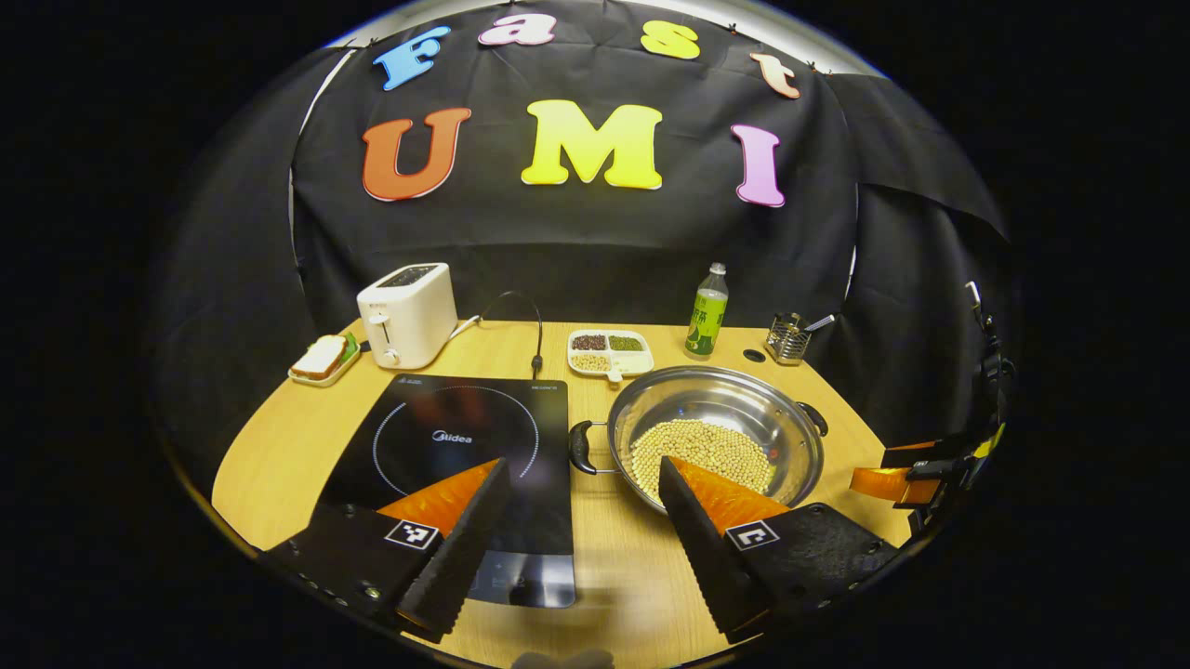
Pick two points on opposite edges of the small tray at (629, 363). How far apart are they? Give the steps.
Real span ≈ 15.2 cm
Edge pixels: (567, 354), (652, 357)
Span in the image = √((652 - 567)² + (357 - 354)²) = 85 px
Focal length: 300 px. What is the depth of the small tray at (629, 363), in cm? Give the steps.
Distance from the camera = focal length · real span / span in the image = 300 · 15.2 / 85 = 53.6 cm
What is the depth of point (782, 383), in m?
0.464
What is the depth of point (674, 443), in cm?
33.8
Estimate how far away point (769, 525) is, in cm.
6.4
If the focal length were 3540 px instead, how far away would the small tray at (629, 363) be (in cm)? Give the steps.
Distance from the camera = focal length · real span / span in the image = 3540 · 15.2 / 85 = 633.0 cm
